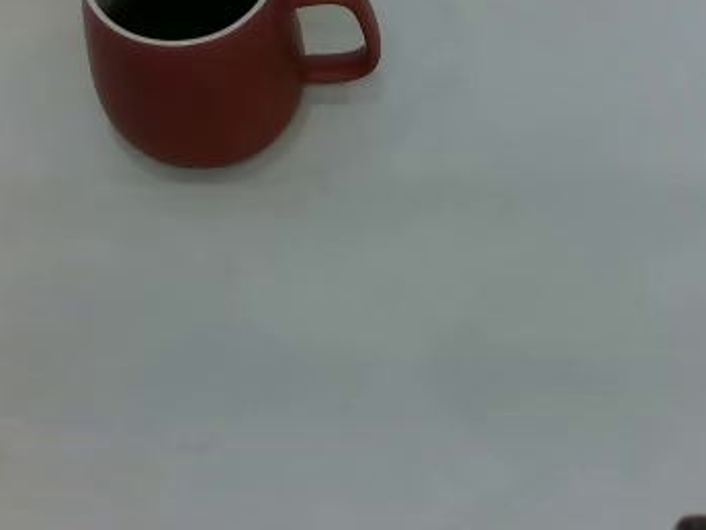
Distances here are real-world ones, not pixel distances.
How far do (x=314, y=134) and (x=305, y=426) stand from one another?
0.145 metres

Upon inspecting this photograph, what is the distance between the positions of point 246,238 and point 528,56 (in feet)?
0.544

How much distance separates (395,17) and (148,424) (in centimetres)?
23.7

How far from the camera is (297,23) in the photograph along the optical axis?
55.0cm

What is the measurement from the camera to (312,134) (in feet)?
1.887

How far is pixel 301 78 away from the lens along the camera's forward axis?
57.1 centimetres

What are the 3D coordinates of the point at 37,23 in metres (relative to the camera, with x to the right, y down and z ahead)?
(-0.153, -0.118, 0.606)

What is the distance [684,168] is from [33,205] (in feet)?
0.963

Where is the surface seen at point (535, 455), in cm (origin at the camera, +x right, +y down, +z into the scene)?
(7.3, 7.6, 49.9)

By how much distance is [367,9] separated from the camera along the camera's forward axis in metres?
0.575

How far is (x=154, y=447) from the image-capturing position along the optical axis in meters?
0.500

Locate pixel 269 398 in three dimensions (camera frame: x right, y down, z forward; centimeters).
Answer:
(-3.4, 5.5, 51.1)

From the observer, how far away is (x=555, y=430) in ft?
1.655

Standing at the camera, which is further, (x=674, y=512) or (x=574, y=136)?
(x=574, y=136)

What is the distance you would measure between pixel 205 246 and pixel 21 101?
0.394ft

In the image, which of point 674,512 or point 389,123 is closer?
point 674,512

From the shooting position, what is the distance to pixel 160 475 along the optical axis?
49.5cm

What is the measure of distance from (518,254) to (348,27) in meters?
0.145

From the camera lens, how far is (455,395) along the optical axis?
511 millimetres

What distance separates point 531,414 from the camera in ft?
1.666
